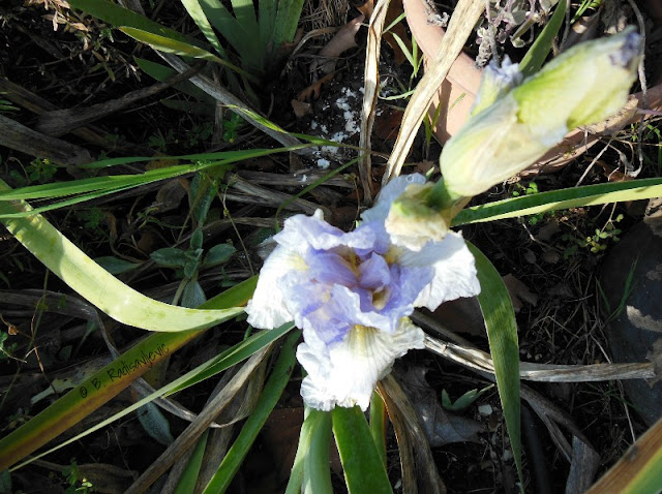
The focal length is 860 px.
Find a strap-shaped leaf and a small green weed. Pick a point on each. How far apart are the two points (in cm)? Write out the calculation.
Strap-shaped leaf: pixel (502, 345), depth ≈ 42.0 cm
Small green weed: pixel (593, 239), depth ≈ 55.8 cm
Offset across the image ≈ 10.2 cm
Depth offset = 55.8 − 42.0 = 13.8 cm
Total distance = √(offset across the image² + depth offset²) = √(10.2² + 13.8²) = 17.2 cm
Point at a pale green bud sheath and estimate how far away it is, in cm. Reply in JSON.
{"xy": [538, 116], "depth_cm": 28.4}
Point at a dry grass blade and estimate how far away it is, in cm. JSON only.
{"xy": [543, 369], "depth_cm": 47.6}
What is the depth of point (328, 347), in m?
0.381
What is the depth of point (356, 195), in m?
0.561
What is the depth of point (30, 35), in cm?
53.1
